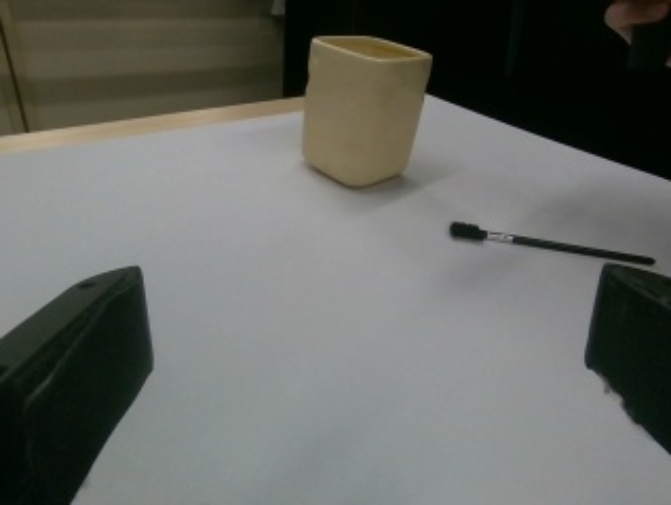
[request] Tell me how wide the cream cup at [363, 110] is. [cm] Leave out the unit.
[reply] 9.8
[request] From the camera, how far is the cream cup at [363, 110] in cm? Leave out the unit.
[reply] 35.9
